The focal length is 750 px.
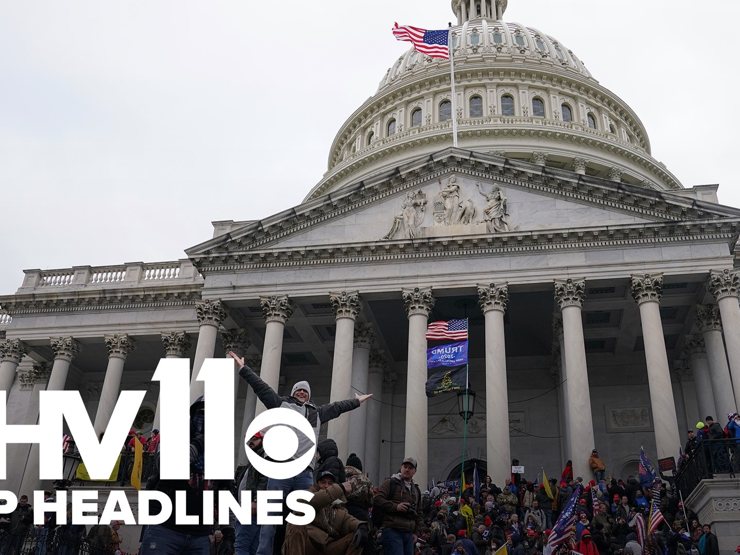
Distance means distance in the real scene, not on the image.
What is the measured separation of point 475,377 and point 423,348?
10.1 metres

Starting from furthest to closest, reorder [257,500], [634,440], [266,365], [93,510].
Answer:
[634,440], [266,365], [93,510], [257,500]

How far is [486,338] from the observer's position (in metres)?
27.4

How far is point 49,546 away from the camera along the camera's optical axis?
48.2ft

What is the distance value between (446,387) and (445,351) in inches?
57.7

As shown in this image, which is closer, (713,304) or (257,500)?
(257,500)

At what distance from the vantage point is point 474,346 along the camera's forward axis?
35.8m

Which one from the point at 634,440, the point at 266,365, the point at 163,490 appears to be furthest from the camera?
the point at 634,440

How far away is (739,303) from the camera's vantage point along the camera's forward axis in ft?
93.8

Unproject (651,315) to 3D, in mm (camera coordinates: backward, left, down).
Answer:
(-26557, -10117, 1368)

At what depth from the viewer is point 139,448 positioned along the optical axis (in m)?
25.5

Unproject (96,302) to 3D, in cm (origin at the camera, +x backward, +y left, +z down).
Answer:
(-3560, 1288, 118)

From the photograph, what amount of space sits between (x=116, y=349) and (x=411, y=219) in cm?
1504

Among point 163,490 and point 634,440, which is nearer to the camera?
point 163,490

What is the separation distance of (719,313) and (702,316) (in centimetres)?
59

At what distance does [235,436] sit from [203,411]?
30972 mm

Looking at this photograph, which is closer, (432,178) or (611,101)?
(432,178)

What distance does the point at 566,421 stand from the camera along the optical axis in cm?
2809

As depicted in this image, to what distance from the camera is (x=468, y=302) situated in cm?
3216

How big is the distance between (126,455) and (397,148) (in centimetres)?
3165

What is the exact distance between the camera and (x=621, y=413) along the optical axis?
34.8 m

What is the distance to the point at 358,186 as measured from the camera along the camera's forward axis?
30547 mm

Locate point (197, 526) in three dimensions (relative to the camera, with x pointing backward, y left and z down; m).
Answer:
(-7.18, 1.65, 2.38)
